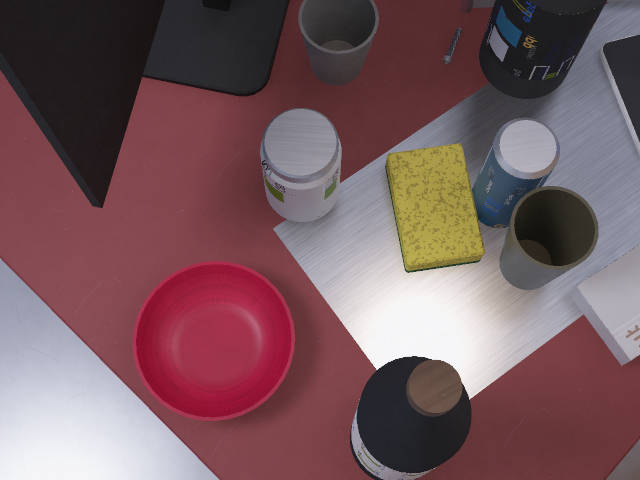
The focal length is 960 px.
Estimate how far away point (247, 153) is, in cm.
89.9
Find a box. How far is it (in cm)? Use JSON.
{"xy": [614, 304], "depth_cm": 82.9}
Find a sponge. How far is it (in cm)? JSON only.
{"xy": [434, 208], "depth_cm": 85.4}
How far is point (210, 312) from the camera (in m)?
0.849
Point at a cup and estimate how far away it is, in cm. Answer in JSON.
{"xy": [338, 34], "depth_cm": 92.2}
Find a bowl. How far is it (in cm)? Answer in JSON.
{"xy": [213, 340], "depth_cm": 84.2}
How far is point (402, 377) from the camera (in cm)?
60.9
